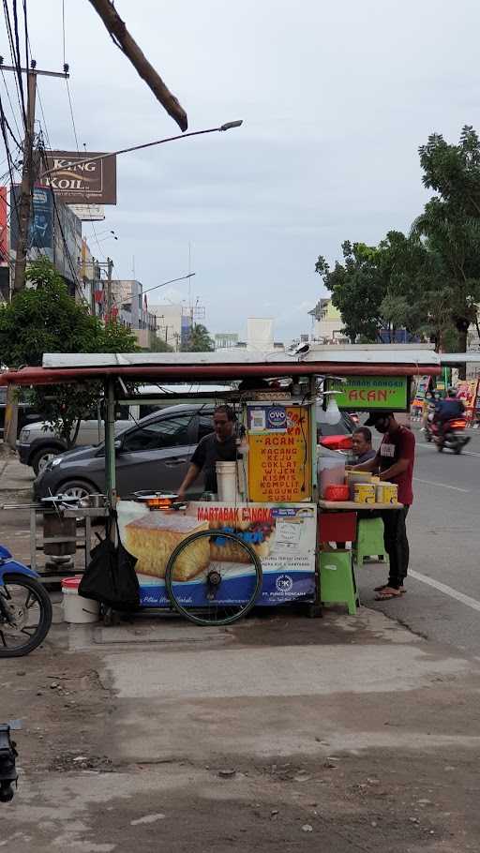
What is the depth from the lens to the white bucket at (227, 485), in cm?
882.8
